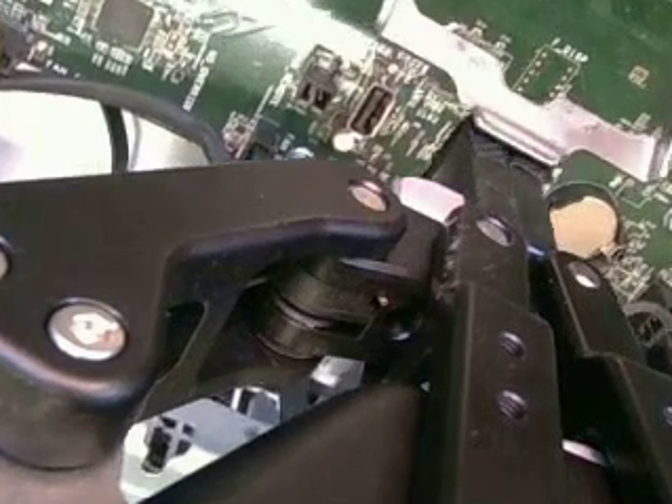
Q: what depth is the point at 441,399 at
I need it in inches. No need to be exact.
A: That's 3 in.
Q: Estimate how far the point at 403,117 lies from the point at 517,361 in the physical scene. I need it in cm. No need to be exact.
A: It comes to 12 cm.
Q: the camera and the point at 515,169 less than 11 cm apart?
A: No
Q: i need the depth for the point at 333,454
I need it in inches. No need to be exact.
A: That's 3 in.
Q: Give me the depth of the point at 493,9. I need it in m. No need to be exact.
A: Its depth is about 0.19 m.
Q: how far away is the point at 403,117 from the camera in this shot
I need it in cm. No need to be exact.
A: Its depth is about 20 cm.
